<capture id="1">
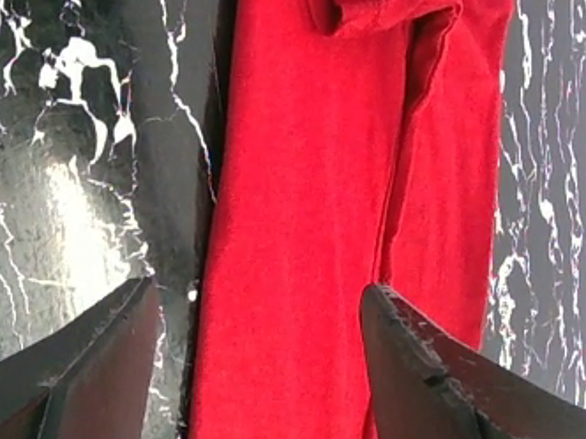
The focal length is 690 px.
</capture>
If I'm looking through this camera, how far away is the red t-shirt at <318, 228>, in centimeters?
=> roughly 32.4 centimeters
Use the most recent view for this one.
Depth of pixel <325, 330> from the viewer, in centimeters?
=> roughly 33.4 centimeters
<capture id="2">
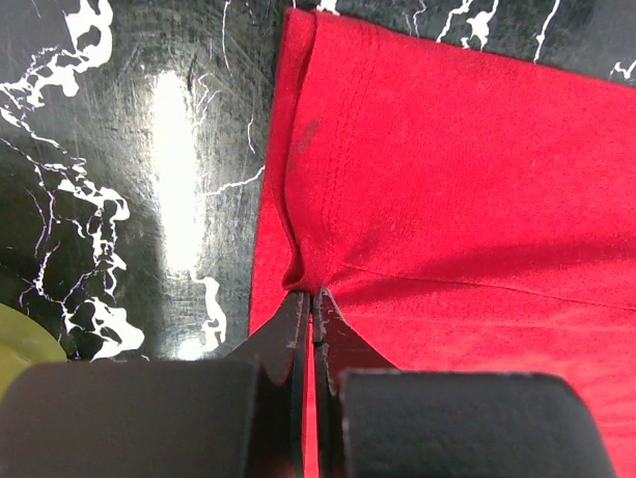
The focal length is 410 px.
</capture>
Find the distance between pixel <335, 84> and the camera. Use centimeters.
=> roughly 16.6 centimeters
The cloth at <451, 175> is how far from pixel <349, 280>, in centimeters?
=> roughly 7.0 centimeters
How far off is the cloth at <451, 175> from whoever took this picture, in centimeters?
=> roughly 18.9 centimeters
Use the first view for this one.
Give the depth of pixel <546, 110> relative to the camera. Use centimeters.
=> roughly 53.5 centimeters
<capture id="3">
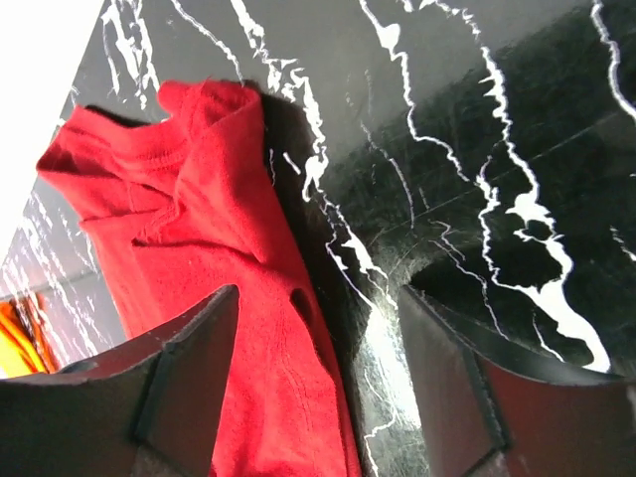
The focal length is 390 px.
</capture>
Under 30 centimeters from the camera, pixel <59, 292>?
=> nope
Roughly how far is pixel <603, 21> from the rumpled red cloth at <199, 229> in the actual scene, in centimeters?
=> roughly 17.8 centimeters
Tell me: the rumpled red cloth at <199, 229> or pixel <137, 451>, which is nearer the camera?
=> pixel <137, 451>
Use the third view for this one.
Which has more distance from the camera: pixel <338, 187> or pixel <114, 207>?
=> pixel <114, 207>
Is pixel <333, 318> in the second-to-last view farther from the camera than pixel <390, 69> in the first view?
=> nope
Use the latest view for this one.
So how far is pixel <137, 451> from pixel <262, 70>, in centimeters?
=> roughly 14.2 centimeters
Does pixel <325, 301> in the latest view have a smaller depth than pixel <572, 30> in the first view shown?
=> yep
